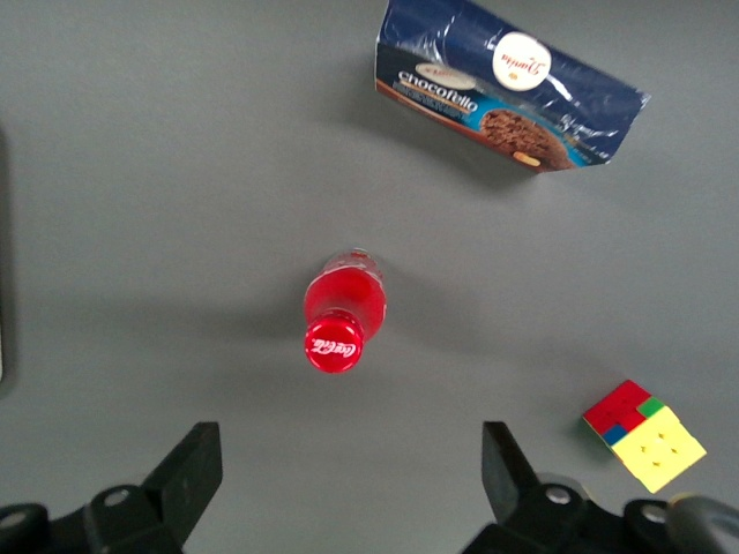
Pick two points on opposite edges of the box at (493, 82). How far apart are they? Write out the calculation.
True span ≈ 15.1 cm
Opposite edges: (382, 25), (618, 146)
Span in the image = √((618 − 382)² + (146 − 25)²) = 265 px
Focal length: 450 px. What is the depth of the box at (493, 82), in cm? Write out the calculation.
Depth = focal length × true span ÷ span in the image = 450 × 15.1 ÷ 265 = 25.6 cm
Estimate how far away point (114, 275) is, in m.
0.392
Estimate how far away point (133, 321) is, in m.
0.399
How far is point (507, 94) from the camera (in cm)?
25.5
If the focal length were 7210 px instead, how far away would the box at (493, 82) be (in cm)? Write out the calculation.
Depth = focal length × true span ÷ span in the image = 7210 × 15.1 ÷ 265 = 410.8 cm
